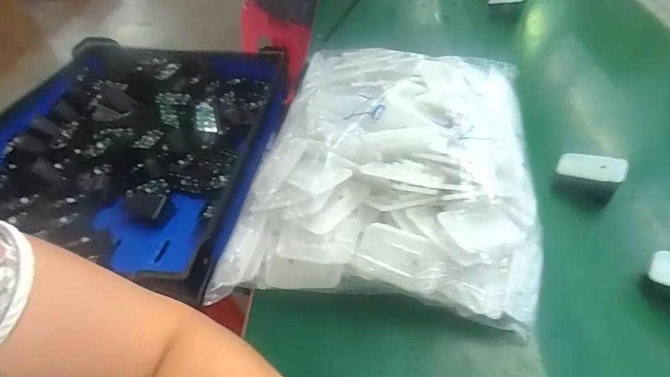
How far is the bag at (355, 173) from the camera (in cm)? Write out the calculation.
Edge pixels: (210, 279), (541, 279)
Physical size: about 32.1 cm
Apparent size = 541 - 210 = 331 px
Focal length: about 390 px
Distance = focal length * physical size / apparent size = 390 * 32.1 / 331 = 37.8 cm
